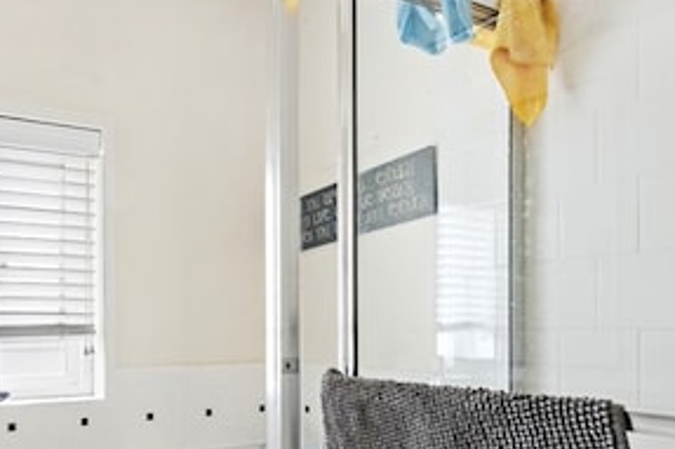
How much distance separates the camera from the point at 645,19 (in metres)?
1.44

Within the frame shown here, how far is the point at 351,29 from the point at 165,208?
0.96 m

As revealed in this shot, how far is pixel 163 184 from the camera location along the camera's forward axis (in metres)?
1.95

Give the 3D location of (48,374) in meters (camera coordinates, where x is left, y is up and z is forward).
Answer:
(0.83, -0.43, 1.70)

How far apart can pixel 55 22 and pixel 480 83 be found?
114cm

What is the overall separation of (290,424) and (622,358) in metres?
0.65

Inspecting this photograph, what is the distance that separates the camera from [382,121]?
4.25 feet

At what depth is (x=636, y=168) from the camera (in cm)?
141

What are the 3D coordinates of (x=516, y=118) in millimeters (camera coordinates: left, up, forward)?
(-343, 204, 1522)

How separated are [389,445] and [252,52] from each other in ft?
5.49

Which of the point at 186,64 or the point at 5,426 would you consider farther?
the point at 186,64

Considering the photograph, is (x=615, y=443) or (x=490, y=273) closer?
(x=615, y=443)

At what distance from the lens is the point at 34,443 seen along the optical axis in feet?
5.02

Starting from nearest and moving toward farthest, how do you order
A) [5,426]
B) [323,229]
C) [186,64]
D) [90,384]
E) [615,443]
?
[615,443], [323,229], [5,426], [90,384], [186,64]

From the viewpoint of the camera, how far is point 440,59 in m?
1.46

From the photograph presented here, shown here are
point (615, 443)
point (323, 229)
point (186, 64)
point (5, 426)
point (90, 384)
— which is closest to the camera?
point (615, 443)

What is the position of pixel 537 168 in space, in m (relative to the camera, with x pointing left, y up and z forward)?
(-0.38, 0.10, 1.50)

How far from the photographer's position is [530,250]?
1.49 metres

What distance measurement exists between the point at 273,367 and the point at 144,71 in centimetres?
120

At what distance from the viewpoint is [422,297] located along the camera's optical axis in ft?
4.53

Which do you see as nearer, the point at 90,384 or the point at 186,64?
the point at 90,384

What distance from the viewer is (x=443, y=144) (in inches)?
58.3

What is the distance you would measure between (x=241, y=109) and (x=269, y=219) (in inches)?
42.1
